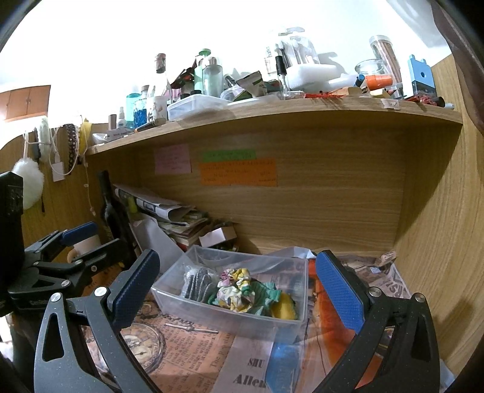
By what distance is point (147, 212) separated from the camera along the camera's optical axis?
46.3 cm

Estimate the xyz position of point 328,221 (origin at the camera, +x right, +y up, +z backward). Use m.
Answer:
(0.215, -0.050, -0.403)

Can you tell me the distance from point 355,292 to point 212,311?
0.236 metres

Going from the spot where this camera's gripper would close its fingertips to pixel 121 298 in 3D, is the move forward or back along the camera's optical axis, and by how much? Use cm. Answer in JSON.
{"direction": "back", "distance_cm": 6.6}

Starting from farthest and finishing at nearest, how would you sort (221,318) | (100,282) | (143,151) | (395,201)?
(143,151) > (100,282) > (395,201) > (221,318)

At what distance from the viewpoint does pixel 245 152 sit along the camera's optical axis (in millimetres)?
436

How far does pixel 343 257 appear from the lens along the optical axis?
1.317 ft

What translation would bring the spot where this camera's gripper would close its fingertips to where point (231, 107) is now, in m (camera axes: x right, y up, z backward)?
(-0.009, 0.146, -0.073)

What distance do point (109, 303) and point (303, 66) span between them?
29.3 cm

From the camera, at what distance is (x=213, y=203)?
514mm

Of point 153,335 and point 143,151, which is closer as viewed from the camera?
point 153,335

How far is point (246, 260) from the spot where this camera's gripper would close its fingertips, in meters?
0.288

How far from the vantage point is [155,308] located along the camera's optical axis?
0.311 meters

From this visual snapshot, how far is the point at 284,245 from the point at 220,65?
44.6 centimetres

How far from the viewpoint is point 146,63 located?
457 millimetres

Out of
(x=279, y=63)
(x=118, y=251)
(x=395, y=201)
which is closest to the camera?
(x=118, y=251)

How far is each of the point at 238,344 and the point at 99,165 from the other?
22.07 inches

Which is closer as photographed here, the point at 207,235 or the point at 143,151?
the point at 207,235

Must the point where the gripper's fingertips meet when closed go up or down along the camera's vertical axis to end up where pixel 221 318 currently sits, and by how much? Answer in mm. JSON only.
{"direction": "down", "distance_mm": 144}

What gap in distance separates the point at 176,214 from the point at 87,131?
34.3 cm

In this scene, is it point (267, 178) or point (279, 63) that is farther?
point (267, 178)

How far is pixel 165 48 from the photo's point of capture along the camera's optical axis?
420 mm

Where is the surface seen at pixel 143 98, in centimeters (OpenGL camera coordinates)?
(-19.9, 21.7, -31.7)

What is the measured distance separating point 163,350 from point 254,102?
1.267ft

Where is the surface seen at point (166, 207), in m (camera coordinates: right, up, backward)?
(-0.172, -0.018, -0.428)

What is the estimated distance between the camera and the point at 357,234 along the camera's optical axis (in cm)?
38.0

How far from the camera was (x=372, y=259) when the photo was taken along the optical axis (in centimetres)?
36.6
